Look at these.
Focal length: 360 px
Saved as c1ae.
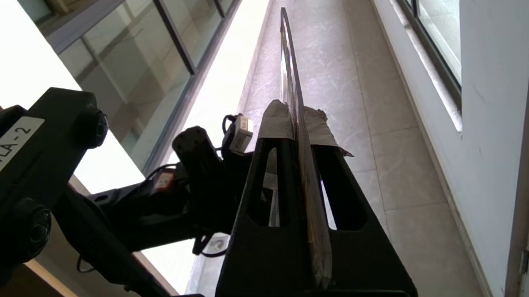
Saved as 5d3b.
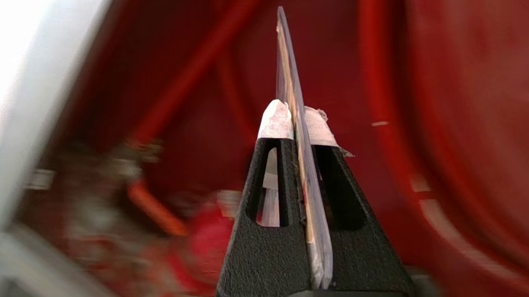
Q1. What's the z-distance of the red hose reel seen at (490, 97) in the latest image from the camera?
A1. 0.6 feet.

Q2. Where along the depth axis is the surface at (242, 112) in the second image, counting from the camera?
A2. 1.3 feet.

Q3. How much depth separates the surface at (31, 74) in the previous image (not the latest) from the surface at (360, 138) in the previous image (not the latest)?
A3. 4.1 feet.

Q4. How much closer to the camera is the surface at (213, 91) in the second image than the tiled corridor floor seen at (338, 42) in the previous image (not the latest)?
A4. 9.7 feet.

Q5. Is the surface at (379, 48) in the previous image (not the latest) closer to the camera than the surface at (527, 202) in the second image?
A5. Nope.

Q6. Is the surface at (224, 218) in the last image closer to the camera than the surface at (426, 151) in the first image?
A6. Yep.

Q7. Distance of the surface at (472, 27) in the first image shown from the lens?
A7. 2.7 feet.

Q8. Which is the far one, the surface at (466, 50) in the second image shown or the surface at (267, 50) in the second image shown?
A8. The surface at (267, 50) in the second image shown.

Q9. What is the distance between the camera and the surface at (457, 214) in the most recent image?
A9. 0.8 feet.

